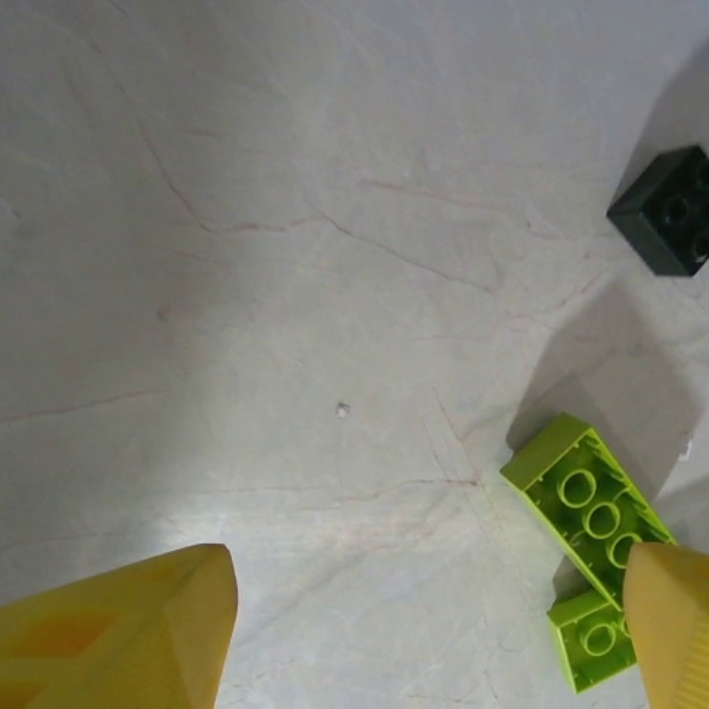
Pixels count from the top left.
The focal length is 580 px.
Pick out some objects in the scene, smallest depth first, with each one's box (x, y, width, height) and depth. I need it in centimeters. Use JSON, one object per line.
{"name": "lime green toy brick", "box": [501, 414, 174, 193], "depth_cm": 19.0}
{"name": "lime green toy brick", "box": [548, 589, 89, 104], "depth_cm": 21.6}

